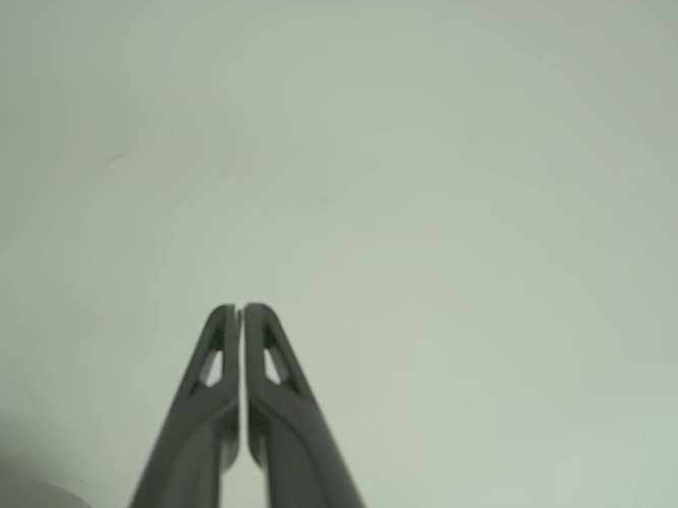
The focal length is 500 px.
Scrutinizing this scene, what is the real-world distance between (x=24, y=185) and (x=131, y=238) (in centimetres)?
13.7

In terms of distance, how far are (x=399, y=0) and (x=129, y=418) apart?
642mm

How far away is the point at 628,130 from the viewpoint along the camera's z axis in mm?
628

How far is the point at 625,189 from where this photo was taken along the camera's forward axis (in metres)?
0.662

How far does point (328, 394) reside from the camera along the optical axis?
2.395ft

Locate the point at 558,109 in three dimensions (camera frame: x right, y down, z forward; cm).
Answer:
(23.2, -15.5, 60.2)

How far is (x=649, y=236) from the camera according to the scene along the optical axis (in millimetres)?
696

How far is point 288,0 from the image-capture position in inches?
19.56

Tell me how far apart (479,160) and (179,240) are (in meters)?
0.357

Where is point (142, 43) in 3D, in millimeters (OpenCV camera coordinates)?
(-196, -215, 483)

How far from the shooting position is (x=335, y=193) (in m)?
0.597

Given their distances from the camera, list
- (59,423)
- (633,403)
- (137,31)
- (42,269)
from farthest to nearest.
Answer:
(633,403), (59,423), (42,269), (137,31)

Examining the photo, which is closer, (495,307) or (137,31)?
(137,31)

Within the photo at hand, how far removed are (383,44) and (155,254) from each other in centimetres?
34.4

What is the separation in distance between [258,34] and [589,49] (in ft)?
1.121

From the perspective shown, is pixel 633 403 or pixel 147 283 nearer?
pixel 147 283

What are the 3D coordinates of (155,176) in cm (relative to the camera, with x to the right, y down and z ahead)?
(-20.6, -9.0, 54.4)

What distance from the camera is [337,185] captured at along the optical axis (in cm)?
59.3

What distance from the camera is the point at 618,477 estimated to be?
909 millimetres

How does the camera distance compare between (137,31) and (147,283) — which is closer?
(137,31)

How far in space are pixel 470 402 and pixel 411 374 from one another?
11.0cm

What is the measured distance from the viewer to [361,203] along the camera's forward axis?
0.608m

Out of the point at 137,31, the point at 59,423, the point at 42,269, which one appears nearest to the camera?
the point at 137,31
